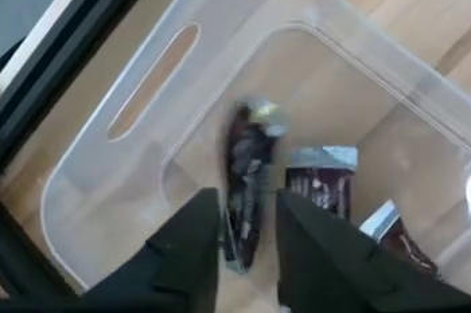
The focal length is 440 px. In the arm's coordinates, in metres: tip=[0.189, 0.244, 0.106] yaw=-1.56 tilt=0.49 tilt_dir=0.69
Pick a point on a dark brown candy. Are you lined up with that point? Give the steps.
Dark brown candy: at (244, 176)
Where the gripper would land: (297, 178)
Error right in the image: about -0.021 m
Error up in the image: about 0.001 m
Image right, in the arm's axes = (cos(yaw), sin(yaw)) = (cos(-1.56), sin(-1.56)) = (0.011, -1.000)
Image up, in the arm's axes = (-sin(yaw), cos(yaw)) = (1.000, 0.011)
Move = error right * image right + error up * image up = -0.021 * (0.011, -1.000) + 0.001 * (1.000, 0.011) = (0.001, 0.021) m
Goal = tip + move = (0.189, 0.244) + (0.001, 0.021) = (0.190, 0.265) m
Distance to move = sqrt(0.001^2 + 0.021^2) = 0.021 m
Lined up (within 0.02 m)? 0.021 >= 0.02, so no
